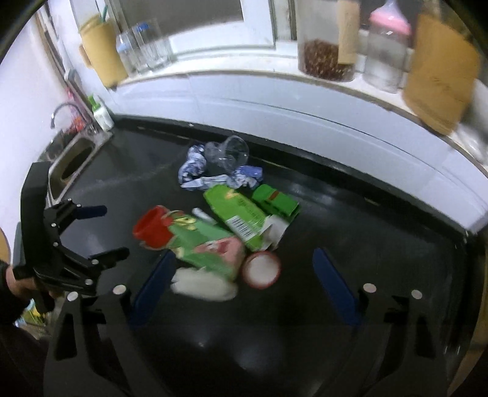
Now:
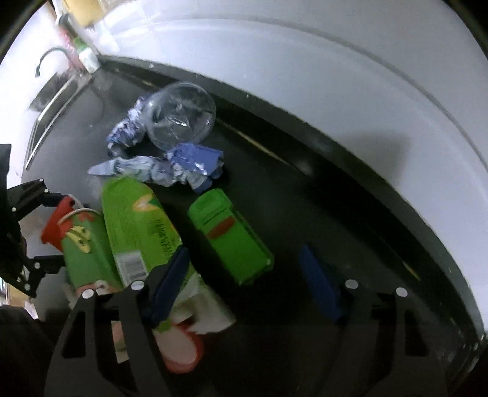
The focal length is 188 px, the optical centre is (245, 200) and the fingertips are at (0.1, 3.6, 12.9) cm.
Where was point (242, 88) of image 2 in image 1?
[262, 136]
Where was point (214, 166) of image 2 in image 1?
[261, 174]
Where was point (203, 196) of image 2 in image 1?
[260, 186]
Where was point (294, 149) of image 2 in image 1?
[294, 160]
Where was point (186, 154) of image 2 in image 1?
[246, 170]
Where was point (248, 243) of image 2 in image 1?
[287, 198]
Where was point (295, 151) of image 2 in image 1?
[295, 161]
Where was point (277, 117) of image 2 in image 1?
[283, 148]
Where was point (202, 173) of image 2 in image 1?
[255, 179]
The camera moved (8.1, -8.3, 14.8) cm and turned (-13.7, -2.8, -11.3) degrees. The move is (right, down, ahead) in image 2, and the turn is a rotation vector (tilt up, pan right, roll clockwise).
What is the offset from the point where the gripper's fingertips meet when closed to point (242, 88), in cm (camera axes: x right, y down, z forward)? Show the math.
Same point in image 1: (262, 136)
Lens distortion: too large to triangulate
Depth ~ 15.8 cm
Right of the camera ~ -0.3 cm
Down from the camera ~ -10.9 cm
From the fingertips = (right, down, depth) - fingertips = (-0.3, -10.9, 15.8) - (0.1, 3.6, 12.9) = (-0.4, -14.5, 2.9) cm
If I closed now, would that point be between the fingertips? no
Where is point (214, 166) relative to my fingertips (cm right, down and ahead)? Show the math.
Same point in image 1: (261, 174)
Lens distortion: small
Without the rotation = (261, 174) rotated by (13.7, 2.8, 11.3) degrees = (281, 131)
Shift in x = 281 - 214 = 67 px
Pixels from centre = 281 - 245 = 36 px
Depth = (focal length * move right - pixels from centre * move ahead) / shift = (188 * 8.1 - 36 * 14.8) / 67 = (1522.8 - 532.8) / 67 = 990 / 67 = 14.8 cm
Right of the camera = (x - centre x) * depth / focal length = (214 - 245) * 14.8 / 188 = -2.4 cm
Down from the camera = (y - centre y) * depth / focal length = (166 - 200) * 14.8 / 188 = -2.7 cm
From the fingertips = (right, down, depth) - fingertips = (-2.4, -2.7, 14.8) - (0.1, 3.6, 12.9) = (-2.5, -6.3, 1.9) cm
If I closed now, would that point be between the fingertips? no
